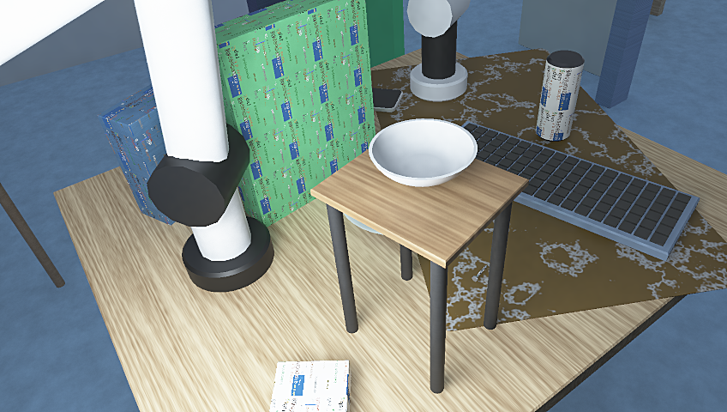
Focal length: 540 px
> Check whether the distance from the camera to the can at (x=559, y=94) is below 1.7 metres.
yep
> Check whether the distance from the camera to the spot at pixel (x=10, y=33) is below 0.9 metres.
yep
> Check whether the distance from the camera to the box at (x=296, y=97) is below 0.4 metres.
nope
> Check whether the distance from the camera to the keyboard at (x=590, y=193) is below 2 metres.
yep
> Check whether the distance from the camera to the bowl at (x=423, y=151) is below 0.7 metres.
yep
